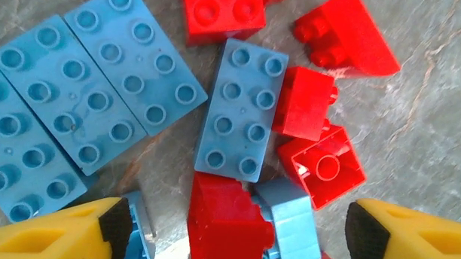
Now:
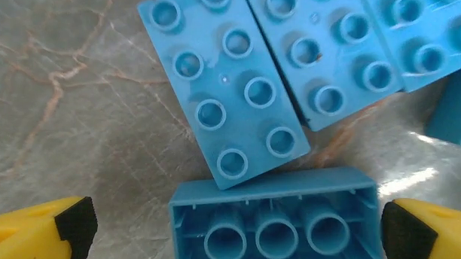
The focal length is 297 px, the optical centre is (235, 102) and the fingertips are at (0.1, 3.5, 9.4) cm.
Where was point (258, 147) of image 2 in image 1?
[40, 197]
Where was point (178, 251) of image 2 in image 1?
out of view
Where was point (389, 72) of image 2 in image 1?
[128, 128]
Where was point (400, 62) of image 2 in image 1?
[140, 117]
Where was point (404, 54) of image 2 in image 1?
[141, 112]
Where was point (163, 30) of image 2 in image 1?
out of view
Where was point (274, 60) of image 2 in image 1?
[46, 130]
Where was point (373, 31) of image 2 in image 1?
[116, 98]
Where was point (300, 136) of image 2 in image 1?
[76, 182]
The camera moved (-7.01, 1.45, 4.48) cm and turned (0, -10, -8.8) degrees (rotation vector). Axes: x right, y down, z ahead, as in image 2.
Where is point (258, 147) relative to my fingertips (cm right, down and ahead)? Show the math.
Same point in image 1: (40, 197)
Lens distortion: small
Corrected for the turn = (40, 197) rotated by (0, 10, 8.8) degrees = (96, 164)
Disparity in x = 96 - 258 = -162 px
Pixels from centre = 96 - 235 = -139 px
Depth = (focal length * move right - pixels from centre * move ahead) / disparity = (297 * (-7.01) - (-139) * 4.48) / (-162) = (-2081.97 - (-622.72)) / (-162) = -1459.25 / (-162) = 9.0 cm
Right of the camera = (x - centre x) * depth / focal length = (258 - 235) * 9.0 / 297 = 0.7 cm
Down from the camera = (y - centre y) * depth / focal length = (147 - 102) * 9.0 / 297 = 1.4 cm
Offset = (right, down, depth) - fingertips = (0.7, 1.4, 9.0) - (0.1, 3.5, 9.4) = (0.6, -2.1, -0.4) cm
If I closed now, would that point be between the fingertips? no
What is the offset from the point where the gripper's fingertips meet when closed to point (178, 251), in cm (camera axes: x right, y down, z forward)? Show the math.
Same point in image 1: out of view, so can't triangulate
Depth ≈ 8.9 cm
Right of the camera = (x - centre x) * depth / focal length = (178 - 235) * 8.9 / 297 = -1.7 cm
Down from the camera = (y - centre y) * depth / focal length = (251 - 102) * 8.9 / 297 = 4.5 cm
Offset = (right, down, depth) - fingertips = (-1.7, 4.5, 8.9) - (0.1, 3.5, 9.4) = (-1.8, 1.0, -0.5) cm
If I closed now, would that point be between the fingertips? yes
